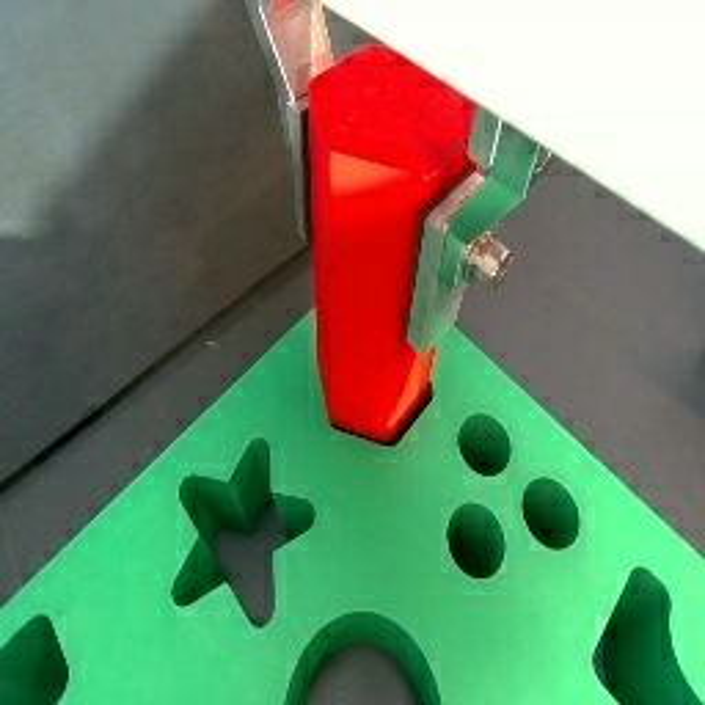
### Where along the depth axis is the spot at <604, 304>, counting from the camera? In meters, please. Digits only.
0.280

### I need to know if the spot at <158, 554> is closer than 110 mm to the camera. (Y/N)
N

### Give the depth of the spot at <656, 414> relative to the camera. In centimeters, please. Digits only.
24.3

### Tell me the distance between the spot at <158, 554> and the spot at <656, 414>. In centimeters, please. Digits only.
26.3

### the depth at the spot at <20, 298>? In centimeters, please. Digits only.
22.4

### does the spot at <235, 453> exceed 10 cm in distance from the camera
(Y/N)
Y

